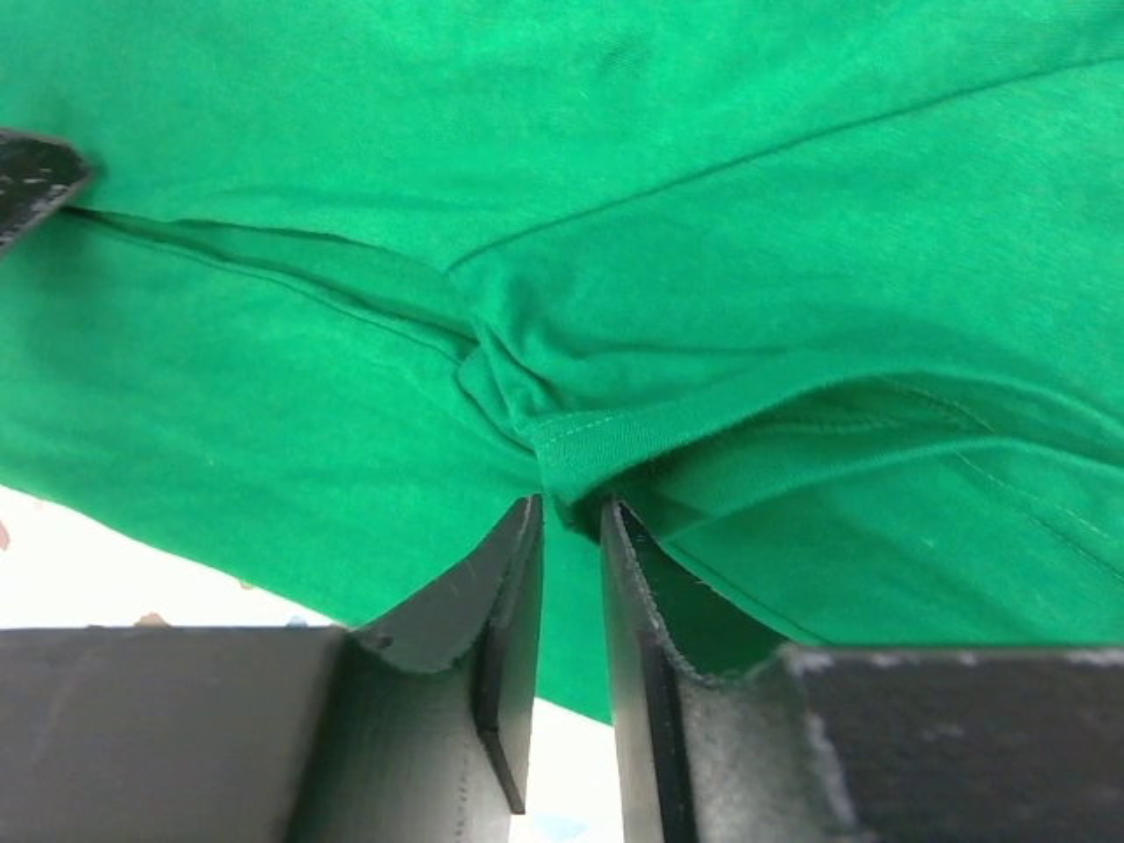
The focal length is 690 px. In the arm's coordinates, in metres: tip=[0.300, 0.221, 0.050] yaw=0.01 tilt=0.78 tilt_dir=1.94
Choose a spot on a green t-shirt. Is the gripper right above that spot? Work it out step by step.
Green t-shirt: pixel (759, 271)
Going straight down, the gripper lands at: (582, 506)
Gap right in the image ≈ 0.037 m
Gap up in the image ≈ 0.052 m
Image right, in the arm's axes = (cos(yaw), sin(yaw)) = (cos(0.01), sin(0.01)) = (1.000, 0.010)
Image up, in the arm's axes = (-sin(yaw), cos(yaw)) = (-0.010, 1.000)
Move = gap right · image right + gap up · image up = 0.037 · (1.000, 0.010) + 0.052 · (-0.010, 1.000) = (0.036, 0.052) m
Target = tip + move = (0.300, 0.221) + (0.036, 0.052) = (0.336, 0.273) m
Distance to move = √(0.036² + 0.052²) = 0.063 m
Lined up (within 0.02 m)? 0.063 ≥ 0.02, so no
